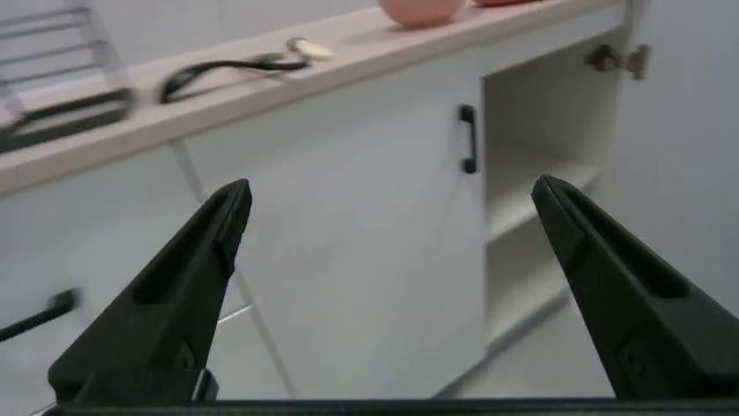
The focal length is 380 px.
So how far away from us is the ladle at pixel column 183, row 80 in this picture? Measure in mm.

It's roughly 420 mm from the lens.

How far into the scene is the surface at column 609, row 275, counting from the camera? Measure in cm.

I'd estimate 8.8 cm.

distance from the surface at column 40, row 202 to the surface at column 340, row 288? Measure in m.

Looks like 0.339 m.

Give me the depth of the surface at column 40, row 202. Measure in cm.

That's 33.2 cm.

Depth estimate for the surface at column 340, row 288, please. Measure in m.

Its depth is about 0.532 m.

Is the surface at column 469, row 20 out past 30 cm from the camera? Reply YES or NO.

YES

